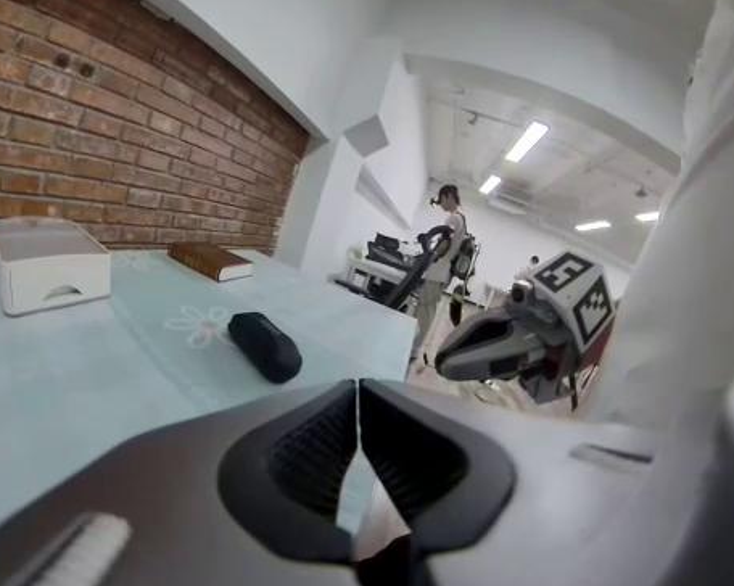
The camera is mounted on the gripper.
> Looking at this photo, what's the depth of the case at column 264, row 345? Give it in cm. Tell me briefly.
I'd say 34 cm.
> Please determine whether the surface at column 200, row 190 is closer to the camera than the surface at column 491, row 234.
Yes
> Which is at a greater distance from the camera, the surface at column 371, row 229 or the surface at column 538, row 213? Tell me briefly.
The surface at column 538, row 213 is further.
> What's the length of the vector from the surface at column 490, row 276 to the case at column 264, row 345? Give it in cm. Tell me briefly.
Somewhere around 521 cm.
> Under 810 cm from the camera, the surface at column 546, row 224?
Yes
